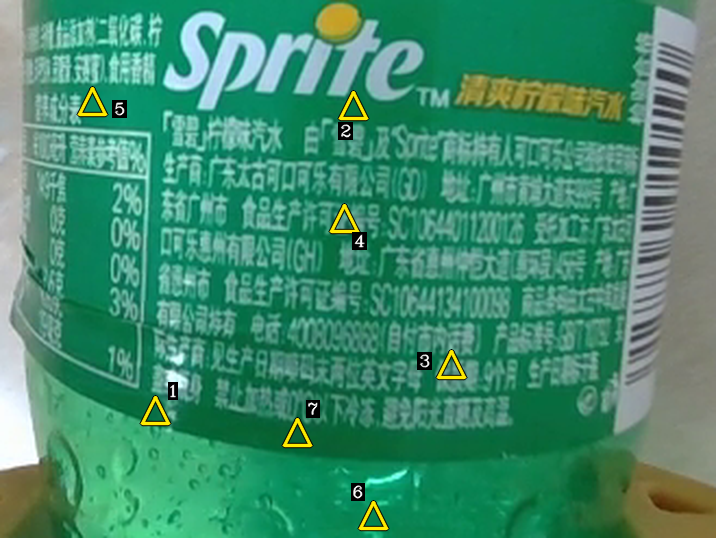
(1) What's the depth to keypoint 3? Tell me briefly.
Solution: From the viewpoint of this photo, keypoint 3 is 5.9 centimeters away.
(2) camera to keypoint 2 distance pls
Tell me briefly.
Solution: From the lens, keypoint 2 is about 5.5 centimeters away.
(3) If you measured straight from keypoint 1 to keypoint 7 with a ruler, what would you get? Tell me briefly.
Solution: The actual distance between keypoint 1 and keypoint 7 is close to 1.0 centimeters.
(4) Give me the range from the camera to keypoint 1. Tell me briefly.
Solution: Measured from the camera, keypoint 1 is 6.1 centimeters away.
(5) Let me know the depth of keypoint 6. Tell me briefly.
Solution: The z-distance from the camera to keypoint 6 is 6.0 centimeters.
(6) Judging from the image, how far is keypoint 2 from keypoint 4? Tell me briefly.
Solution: The distance separating keypoint 2 and keypoint 4 is roughly 0.7 centimeters.
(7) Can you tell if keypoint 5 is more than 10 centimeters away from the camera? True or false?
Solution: false
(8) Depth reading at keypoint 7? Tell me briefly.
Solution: The range from the camera to keypoint 7 is 5.8 centimeters.
